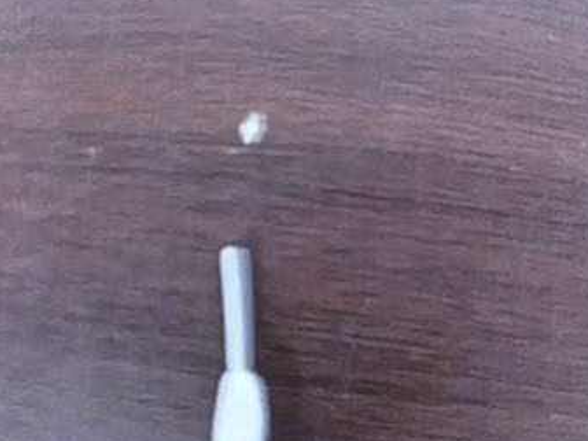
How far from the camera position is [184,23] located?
3.80 inches

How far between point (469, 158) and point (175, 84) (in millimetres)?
49

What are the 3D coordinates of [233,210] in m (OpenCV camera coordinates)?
(-0.009, -0.002, 0.093)

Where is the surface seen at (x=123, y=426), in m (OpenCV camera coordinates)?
(-0.029, 0.033, 0.092)

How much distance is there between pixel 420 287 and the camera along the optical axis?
9.1 centimetres

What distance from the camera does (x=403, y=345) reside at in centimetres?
9.0

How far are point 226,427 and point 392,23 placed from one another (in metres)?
0.071

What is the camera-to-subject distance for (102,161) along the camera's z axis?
95 mm

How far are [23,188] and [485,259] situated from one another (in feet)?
0.256

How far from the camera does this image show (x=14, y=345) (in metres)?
0.094

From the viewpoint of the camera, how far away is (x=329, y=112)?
0.307 feet

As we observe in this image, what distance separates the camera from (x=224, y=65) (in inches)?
3.76

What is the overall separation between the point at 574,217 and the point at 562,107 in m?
0.019

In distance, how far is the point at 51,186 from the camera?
0.314ft

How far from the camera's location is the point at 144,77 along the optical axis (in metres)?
0.096

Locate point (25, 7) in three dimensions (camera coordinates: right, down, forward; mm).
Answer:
(-50, -41, 99)

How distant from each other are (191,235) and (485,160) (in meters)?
0.048

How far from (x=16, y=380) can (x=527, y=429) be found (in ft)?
0.287
